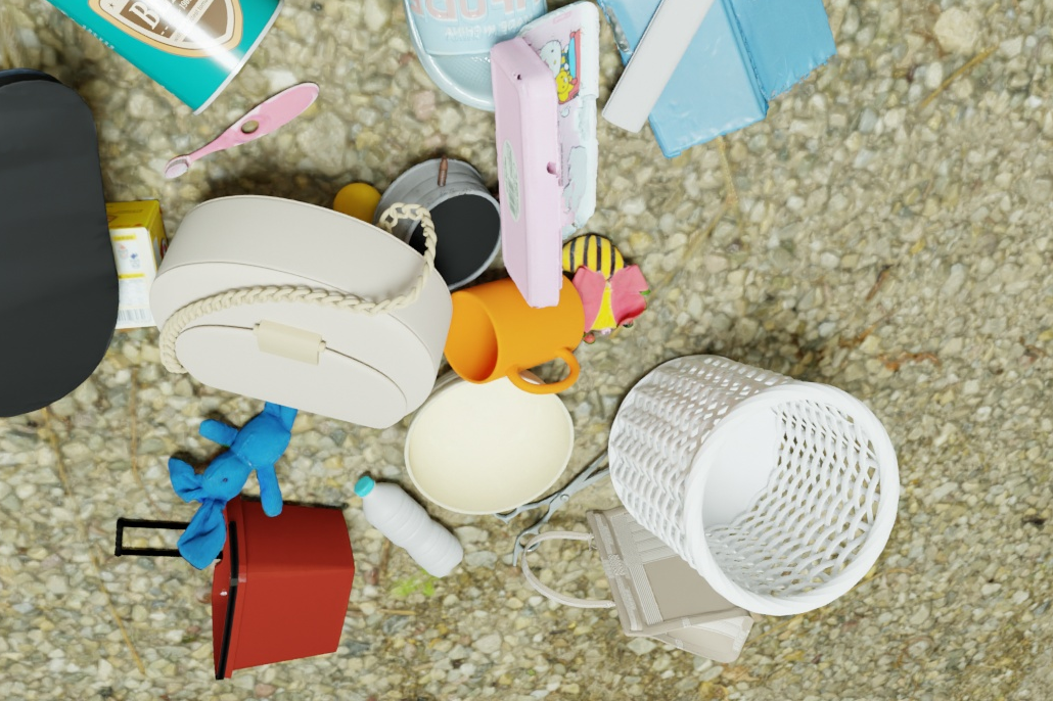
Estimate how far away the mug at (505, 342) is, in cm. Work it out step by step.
Endpoints: (447, 333), (583, 332)
Real span ≈ 11.2 cm
Span in pixels = √((583 − 447)² + (333 − 332)²) = 136 px
Focal length ≈ 940 px
Distance = focal length × real span / span in pixels = 940 × 11.2 / 136 = 77.4 cm
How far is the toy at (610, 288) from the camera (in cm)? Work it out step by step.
Endpoints: (592, 232), (620, 327)
Real span ≈ 8.6 cm
Span in pixels = √((620 − 592)² + (327 − 232)²) = 99 px
Distance = focal length × real span / span in pixels = 940 × 8.6 / 99 = 81.7 cm
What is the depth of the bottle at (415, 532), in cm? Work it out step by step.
Endpoints: (357, 479), (456, 565)
Real span ≈ 12.7 cm
Span in pixels = √((456 − 357)² + (565 − 479)²) = 131 px
Distance = focal length × real span / span in pixels = 940 × 12.7 / 131 = 91.1 cm
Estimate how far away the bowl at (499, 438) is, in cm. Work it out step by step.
Endpoints: (403, 447), (573, 447)
Real span ≈ 15.4 cm
Span in pixels = 573 − 403 = 170 px
Distance = focal length × real span / span in pixels = 940 × 15.4 / 170 = 85.2 cm
